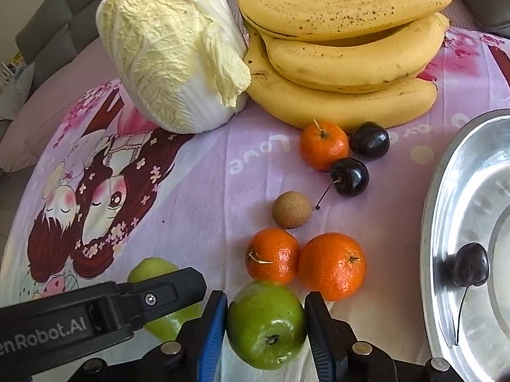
Within the frame, could more equal-width items be lined up side by side to the left of the pink cartoon-print cloth at (119, 191) than to its right? Answer: no
If the robot turns its camera a little to the left, does the pale yellow-white napa cabbage move toward the middle of the view? Answer: yes
Where should a highlight box go to cover the pale yellow-white napa cabbage, left or right? Answer: left
Is the part of the pink cartoon-print cloth at (119, 191) lost if only the left half of the frame is kept? Answer: no
Suppose the gripper picks items starting from the bottom of the frame and working up. Which of the pale yellow-white napa cabbage or the small brown round fruit at (292, 207) does it pick first? Answer: the small brown round fruit
